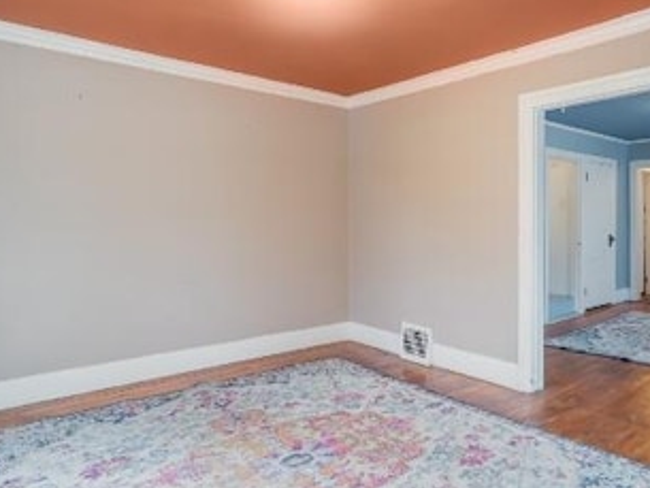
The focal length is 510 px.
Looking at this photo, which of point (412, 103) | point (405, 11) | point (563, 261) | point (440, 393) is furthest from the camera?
point (563, 261)

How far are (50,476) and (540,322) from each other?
2970 millimetres

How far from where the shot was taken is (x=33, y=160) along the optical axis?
160 inches

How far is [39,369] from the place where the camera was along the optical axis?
4.11 meters

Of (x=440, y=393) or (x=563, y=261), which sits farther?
(x=563, y=261)

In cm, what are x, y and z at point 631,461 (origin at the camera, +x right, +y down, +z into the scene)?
(160, 114, 236)

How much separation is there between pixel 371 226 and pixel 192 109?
6.12 feet

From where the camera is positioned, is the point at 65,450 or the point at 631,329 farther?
the point at 631,329

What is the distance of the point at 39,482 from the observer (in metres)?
2.87

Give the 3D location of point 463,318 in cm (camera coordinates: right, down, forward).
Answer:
(119, 62, 407)

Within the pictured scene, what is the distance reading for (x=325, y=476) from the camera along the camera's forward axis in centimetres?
259

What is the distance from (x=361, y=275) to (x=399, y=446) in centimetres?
257

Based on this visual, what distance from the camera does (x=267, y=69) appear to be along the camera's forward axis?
4514 mm

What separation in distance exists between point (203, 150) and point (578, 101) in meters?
3.06

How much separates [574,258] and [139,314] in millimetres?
4992

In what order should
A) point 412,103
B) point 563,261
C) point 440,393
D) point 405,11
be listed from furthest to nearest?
point 563,261
point 412,103
point 440,393
point 405,11

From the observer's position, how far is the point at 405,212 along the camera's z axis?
4649 mm

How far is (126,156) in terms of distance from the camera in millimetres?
4346

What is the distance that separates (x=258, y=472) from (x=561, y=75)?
120 inches

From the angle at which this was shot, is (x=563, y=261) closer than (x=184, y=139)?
No

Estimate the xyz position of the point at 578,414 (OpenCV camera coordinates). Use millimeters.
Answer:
(1653, 1108, 3011)

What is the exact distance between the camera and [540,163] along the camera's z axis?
3.47 m

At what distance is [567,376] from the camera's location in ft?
12.3
